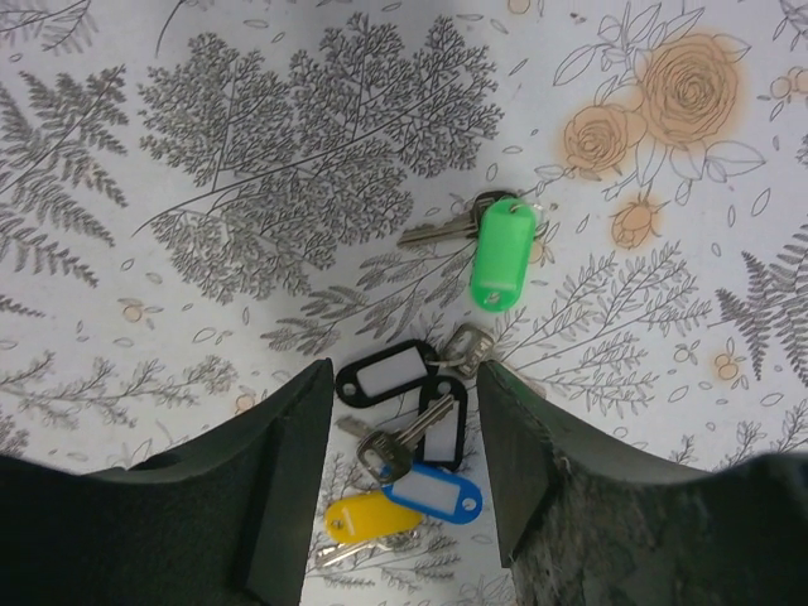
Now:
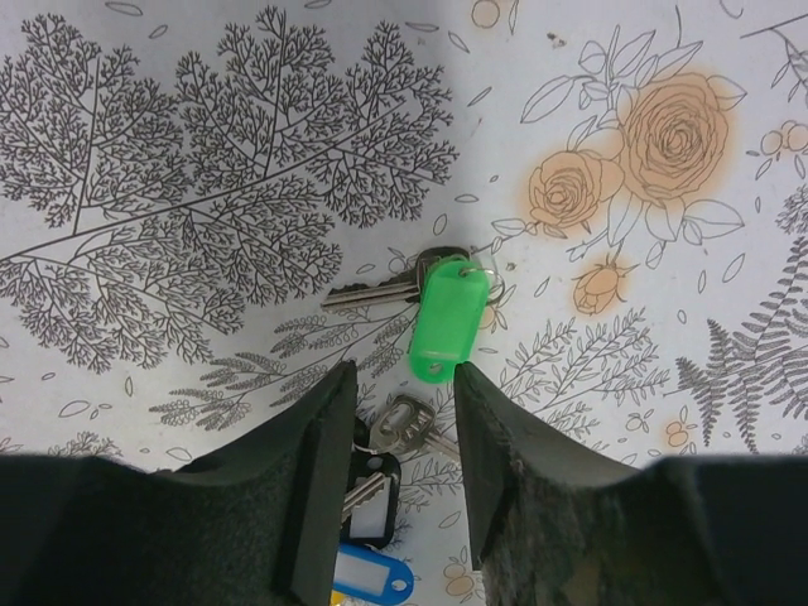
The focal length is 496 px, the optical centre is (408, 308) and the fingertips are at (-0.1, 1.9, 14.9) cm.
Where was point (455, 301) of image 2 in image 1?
[507, 235]
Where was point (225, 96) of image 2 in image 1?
[324, 80]
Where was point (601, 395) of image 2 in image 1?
[647, 326]
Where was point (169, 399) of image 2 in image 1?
[276, 327]
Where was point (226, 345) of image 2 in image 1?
[321, 279]
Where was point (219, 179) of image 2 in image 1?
[318, 144]
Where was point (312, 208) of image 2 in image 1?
[389, 163]
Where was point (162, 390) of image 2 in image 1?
[271, 319]
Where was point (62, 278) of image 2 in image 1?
[202, 226]
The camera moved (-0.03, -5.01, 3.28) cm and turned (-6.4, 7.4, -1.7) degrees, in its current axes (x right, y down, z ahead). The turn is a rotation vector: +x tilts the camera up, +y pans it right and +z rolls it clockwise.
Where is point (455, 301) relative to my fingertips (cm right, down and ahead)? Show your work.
Same point in image 1: (507, 235)
Lens distortion: small
Without the rotation = (507, 235) rotated by (6.4, -7.4, 1.7) degrees = (446, 181)
Parallax in y = 181 - 301 = -120 px
Pixels from centre = 181 - 308 = -127 px
Depth = (focal length * move down - pixels from centre * move ahead) / parallax = (496 * (-5.01) - (-127) * 3.28) / (-120) = (-2484.96 - (-416.56)) / (-120) = -2068.4 / (-120) = 17.2 cm
Right of the camera = (x - centre x) * depth / focal length = (455 - 408) * 17.2 / 496 = 1.6 cm
Down from the camera = (y - centre y) * depth / focal length = (301 - 308) * 17.2 / 496 = -0.2 cm
Offset = (right, down, depth) - fingertips = (1.6, -0.2, 17.2) - (-0.1, 1.9, 14.9) = (1.7, -2.1, 2.3) cm
Would the fingertips close on that exact spot? no
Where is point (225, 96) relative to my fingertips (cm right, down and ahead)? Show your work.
Same point in image 1: (324, 80)
Lens distortion: small
Without the rotation = (324, 80) rotated by (6.4, -7.4, 1.7) degrees = (257, -3)
Parallax in y = -3 - 96 = -99 px
Pixels from centre = -3 - 308 = -311 px
Depth = (focal length * move down - pixels from centre * move ahead) / parallax = (496 * (-5.01) - (-311) * 3.28) / (-99) = (-2484.96 - (-1020.08)) / (-99) = -1464.88 / (-99) = 14.8 cm
Right of the camera = (x - centre x) * depth / focal length = (225 - 408) * 14.8 / 496 = -5.5 cm
Down from the camera = (y - centre y) * depth / focal length = (96 - 308) * 14.8 / 496 = -6.3 cm
Offset = (right, down, depth) - fingertips = (-5.5, -6.3, 14.8) - (-0.1, 1.9, 14.9) = (-5.4, -8.2, -0.1) cm
Would the fingertips close on that exact spot? no
